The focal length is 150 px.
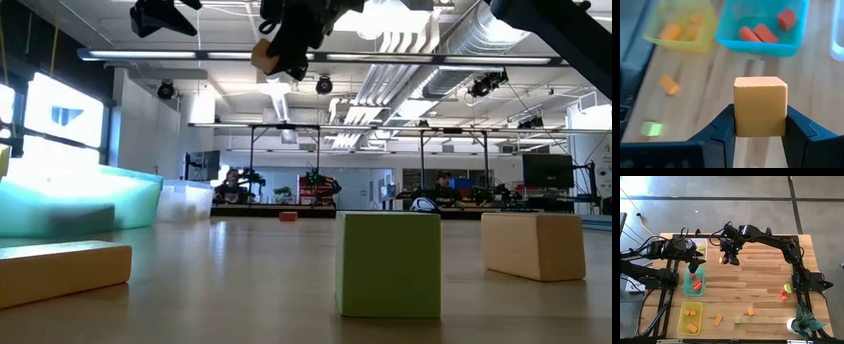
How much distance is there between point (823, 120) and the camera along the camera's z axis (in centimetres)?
28.4

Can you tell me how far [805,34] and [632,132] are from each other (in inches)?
20.86

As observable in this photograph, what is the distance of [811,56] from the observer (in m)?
0.325

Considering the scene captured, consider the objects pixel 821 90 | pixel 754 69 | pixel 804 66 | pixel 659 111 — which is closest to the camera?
pixel 821 90

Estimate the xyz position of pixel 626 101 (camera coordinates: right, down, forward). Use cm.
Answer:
(-30.7, 5.1, 45.8)

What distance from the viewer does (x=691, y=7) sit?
0.440 m

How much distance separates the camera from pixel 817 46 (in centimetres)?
32.7

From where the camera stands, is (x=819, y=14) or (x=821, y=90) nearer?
(x=821, y=90)

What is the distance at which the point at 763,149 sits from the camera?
30.9 cm

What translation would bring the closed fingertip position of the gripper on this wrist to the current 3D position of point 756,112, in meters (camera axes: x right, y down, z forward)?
(-0.003, -0.003, -0.024)

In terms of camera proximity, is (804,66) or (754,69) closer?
(804,66)

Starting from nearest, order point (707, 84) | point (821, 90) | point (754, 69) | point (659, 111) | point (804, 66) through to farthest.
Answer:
point (821, 90)
point (804, 66)
point (754, 69)
point (707, 84)
point (659, 111)

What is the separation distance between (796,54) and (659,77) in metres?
0.389

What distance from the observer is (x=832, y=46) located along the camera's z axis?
0.267 m

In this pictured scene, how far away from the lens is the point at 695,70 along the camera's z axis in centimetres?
42.6

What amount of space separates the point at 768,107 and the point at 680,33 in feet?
1.556

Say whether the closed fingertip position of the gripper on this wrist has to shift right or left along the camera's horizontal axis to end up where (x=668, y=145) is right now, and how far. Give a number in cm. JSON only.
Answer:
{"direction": "left", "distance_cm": 3.3}

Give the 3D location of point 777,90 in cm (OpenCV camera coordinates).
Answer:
(2.5, 0.3, 8.1)

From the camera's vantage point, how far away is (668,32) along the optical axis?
1.513ft

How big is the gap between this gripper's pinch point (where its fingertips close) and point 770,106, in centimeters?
2.6

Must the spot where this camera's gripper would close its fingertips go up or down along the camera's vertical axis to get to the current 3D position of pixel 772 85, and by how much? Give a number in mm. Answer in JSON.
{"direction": "up", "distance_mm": 18}

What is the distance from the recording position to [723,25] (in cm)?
36.8

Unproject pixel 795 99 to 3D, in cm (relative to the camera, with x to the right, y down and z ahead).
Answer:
(13.5, 3.3, 31.4)

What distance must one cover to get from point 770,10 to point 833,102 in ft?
0.857

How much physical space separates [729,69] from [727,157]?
32.8cm

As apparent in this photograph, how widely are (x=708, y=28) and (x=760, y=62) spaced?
0.545 feet
